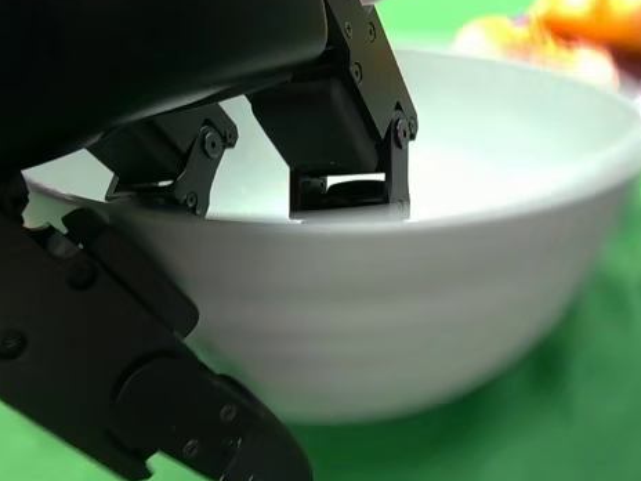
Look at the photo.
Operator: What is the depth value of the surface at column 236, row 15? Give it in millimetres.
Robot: 61 mm
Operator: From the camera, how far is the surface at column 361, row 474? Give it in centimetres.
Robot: 18.5 cm
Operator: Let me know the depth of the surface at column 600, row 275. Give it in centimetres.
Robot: 21.7 cm
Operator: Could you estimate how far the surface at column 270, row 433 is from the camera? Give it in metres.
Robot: 0.090 m
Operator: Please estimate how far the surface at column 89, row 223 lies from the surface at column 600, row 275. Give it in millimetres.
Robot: 203 mm
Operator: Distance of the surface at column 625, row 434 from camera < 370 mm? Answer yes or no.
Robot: yes
